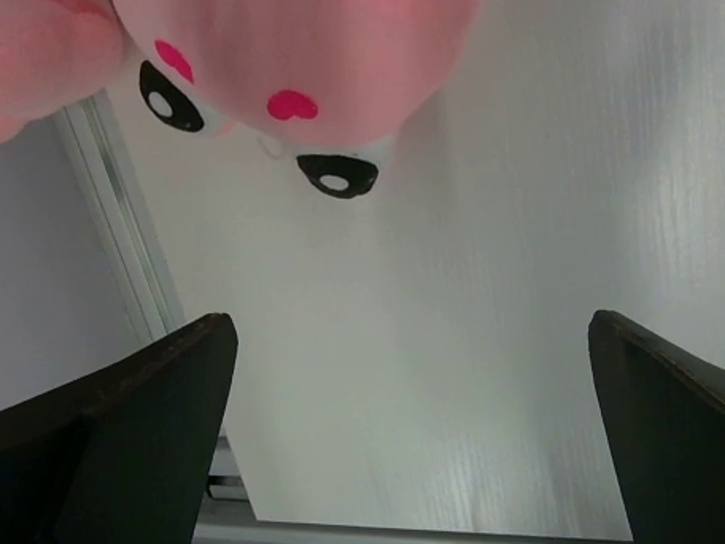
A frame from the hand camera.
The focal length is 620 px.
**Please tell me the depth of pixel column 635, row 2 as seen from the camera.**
roughly 19.4 cm

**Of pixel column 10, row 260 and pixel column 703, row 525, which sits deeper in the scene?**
pixel column 10, row 260

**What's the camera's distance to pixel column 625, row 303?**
roughly 24.0 cm

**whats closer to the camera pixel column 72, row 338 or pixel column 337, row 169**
pixel column 337, row 169

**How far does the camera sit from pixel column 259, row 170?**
roughly 26.5 cm

